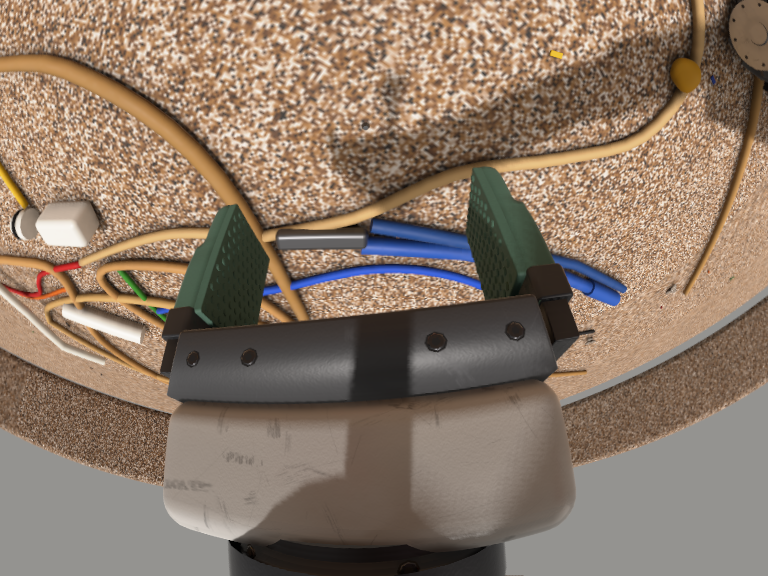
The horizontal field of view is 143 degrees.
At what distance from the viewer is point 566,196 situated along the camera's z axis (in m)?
0.40

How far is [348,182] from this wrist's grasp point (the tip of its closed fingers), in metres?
0.27

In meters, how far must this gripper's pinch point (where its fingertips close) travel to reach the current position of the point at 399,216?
0.31

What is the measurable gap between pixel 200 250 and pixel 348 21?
259 mm

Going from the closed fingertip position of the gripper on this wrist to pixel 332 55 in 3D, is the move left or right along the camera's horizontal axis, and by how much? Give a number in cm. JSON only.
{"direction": "left", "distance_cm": 3.9}

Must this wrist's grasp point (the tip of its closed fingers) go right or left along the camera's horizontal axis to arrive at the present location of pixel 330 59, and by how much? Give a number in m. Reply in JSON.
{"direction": "left", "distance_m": 0.041}

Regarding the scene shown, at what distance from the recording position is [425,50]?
0.24m

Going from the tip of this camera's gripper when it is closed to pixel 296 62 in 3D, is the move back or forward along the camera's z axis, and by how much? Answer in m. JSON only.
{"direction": "forward", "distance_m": 0.112}

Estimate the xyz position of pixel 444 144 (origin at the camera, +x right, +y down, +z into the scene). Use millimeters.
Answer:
(71, -169, 333)

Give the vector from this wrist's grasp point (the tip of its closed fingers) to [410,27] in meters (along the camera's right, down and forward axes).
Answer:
(0.036, -0.215, 0.090)

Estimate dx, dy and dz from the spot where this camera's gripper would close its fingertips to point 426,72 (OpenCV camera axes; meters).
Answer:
(0.054, -0.188, 0.131)

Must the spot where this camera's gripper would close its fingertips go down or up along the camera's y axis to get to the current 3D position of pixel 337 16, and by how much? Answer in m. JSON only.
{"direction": "up", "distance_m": 0.219}

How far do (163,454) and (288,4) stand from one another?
239.0cm

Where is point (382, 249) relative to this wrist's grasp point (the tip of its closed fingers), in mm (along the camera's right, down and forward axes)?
(9, -25, 315)

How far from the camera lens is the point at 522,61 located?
240 millimetres

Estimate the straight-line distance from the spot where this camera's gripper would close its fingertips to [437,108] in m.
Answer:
0.24

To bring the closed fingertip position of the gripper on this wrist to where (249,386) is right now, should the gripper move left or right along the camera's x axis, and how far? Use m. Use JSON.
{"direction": "left", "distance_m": 0.019}

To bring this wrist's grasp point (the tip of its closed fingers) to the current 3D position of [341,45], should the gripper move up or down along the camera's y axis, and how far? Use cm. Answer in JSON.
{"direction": "up", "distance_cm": 20.1}

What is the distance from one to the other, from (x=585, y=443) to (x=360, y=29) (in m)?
2.72

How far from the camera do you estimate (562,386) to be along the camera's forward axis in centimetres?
148.8
